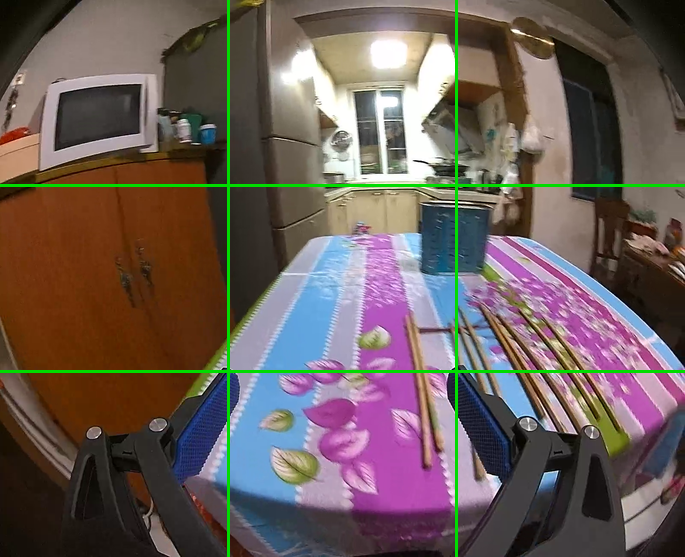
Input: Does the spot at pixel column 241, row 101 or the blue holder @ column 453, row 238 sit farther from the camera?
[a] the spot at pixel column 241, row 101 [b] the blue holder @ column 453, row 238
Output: [a] the spot at pixel column 241, row 101
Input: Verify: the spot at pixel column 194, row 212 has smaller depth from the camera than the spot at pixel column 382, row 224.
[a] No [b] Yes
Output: [b] Yes
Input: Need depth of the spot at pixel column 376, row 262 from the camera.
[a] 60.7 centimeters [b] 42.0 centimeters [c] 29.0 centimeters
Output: [a] 60.7 centimeters
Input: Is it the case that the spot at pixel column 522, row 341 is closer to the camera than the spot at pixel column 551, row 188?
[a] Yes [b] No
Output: [a] Yes
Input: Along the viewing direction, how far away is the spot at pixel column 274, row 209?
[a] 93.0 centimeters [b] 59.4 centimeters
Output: [a] 93.0 centimeters
